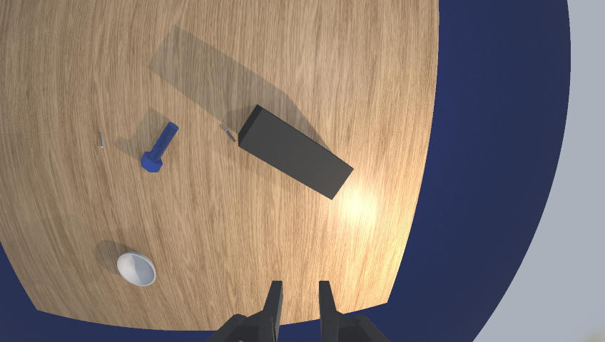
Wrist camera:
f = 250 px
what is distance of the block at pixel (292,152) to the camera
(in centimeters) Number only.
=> 33.0
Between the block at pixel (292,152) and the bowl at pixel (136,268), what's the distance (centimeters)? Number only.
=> 39.5
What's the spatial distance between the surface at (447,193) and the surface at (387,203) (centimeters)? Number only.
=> 165.1
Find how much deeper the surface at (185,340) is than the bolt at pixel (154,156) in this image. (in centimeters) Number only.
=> 132.1
